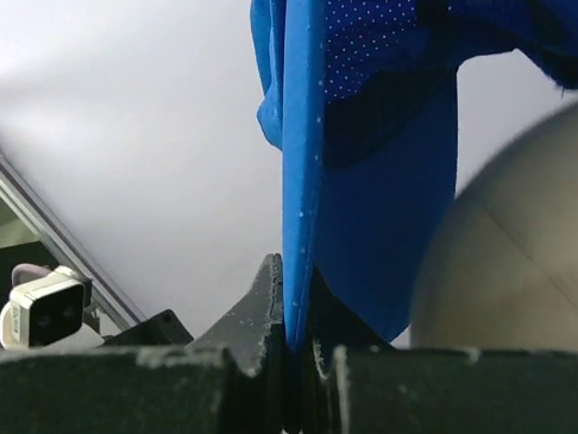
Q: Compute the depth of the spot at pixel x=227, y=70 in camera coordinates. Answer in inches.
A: About 20.9 in.
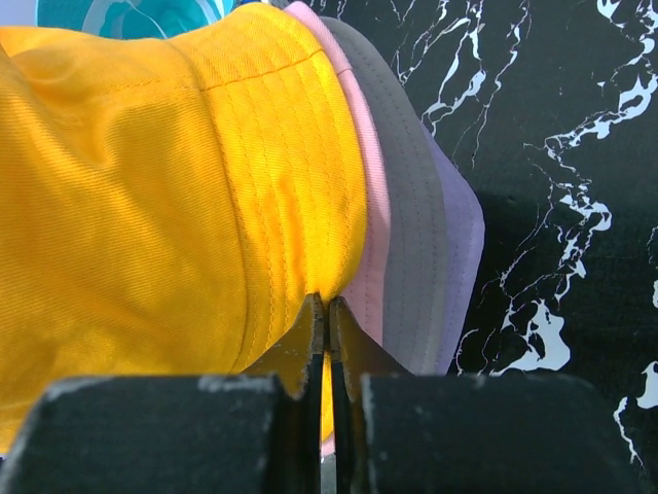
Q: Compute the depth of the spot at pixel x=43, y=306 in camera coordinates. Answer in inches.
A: About 4.1 in.
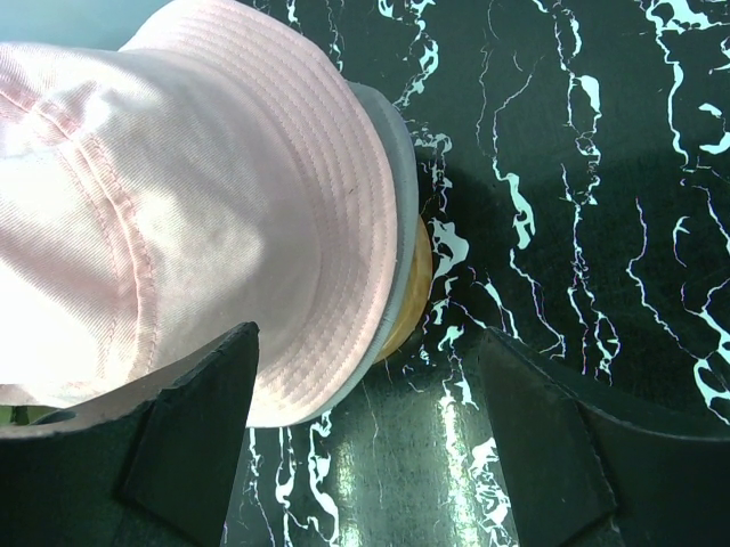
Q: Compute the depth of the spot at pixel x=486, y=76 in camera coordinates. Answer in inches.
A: About 12.4 in.
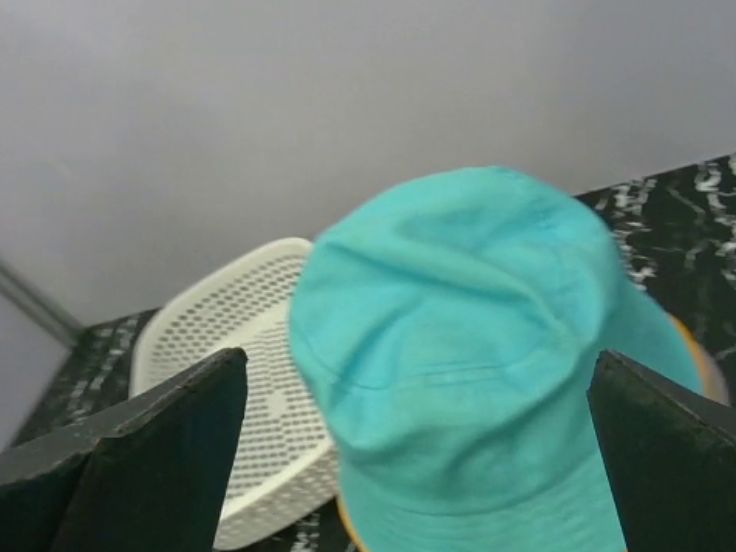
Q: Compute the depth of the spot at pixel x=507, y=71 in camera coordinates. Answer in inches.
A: About 24.2 in.
